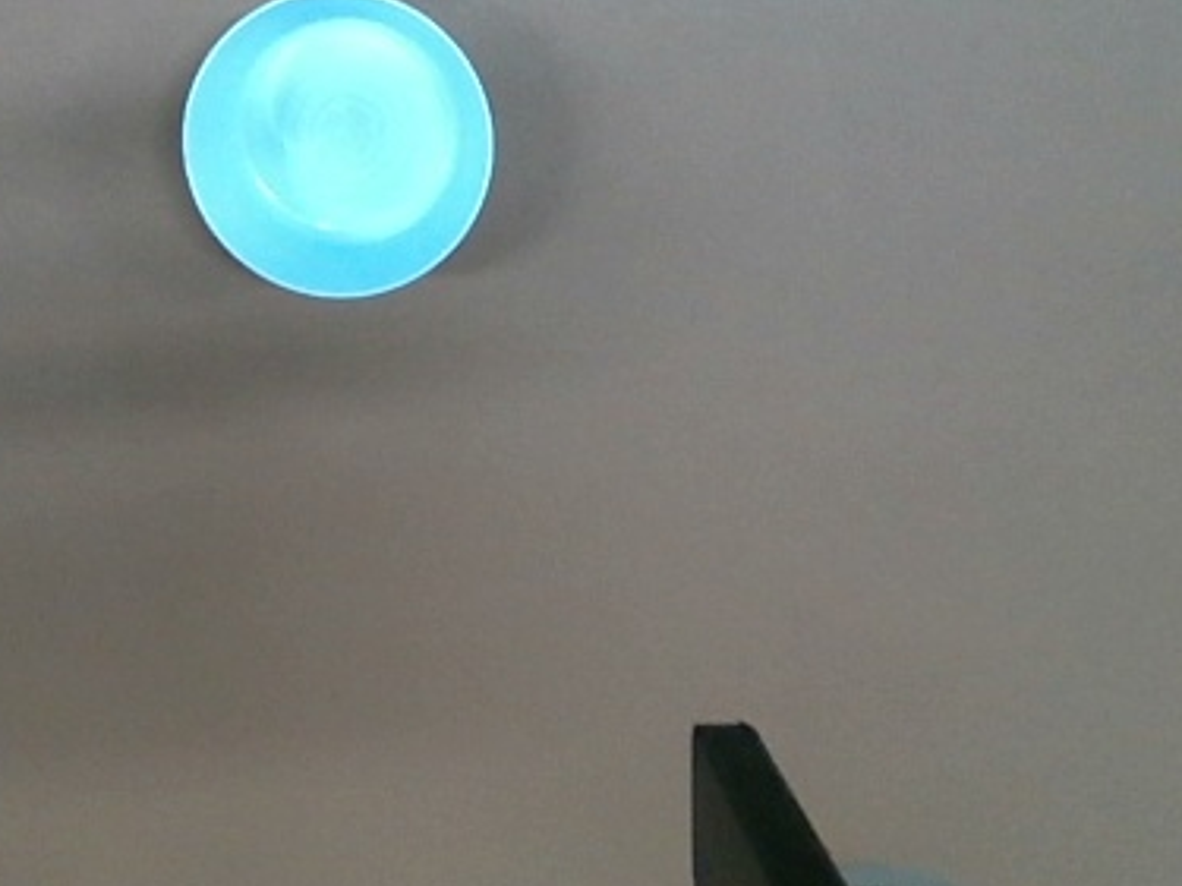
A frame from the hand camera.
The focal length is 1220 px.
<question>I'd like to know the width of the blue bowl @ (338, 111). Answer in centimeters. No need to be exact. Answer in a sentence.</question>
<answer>The span of the blue bowl @ (338, 111) from edge to edge is 12 centimeters.</answer>
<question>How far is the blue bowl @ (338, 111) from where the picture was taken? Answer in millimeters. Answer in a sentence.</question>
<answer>Along the camera's viewing axis, the blue bowl @ (338, 111) is 507 millimeters out.</answer>
